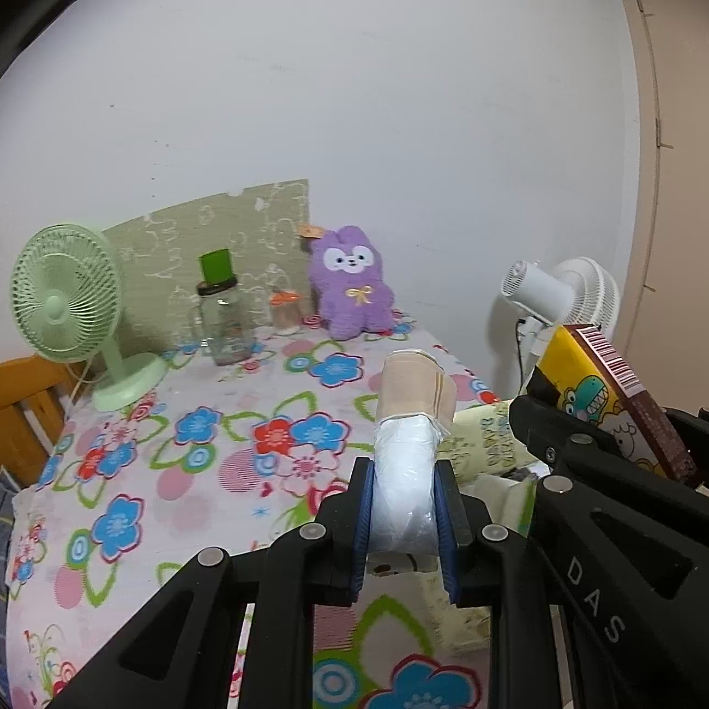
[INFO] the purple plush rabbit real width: 12.0 centimeters
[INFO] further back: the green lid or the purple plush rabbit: the purple plush rabbit
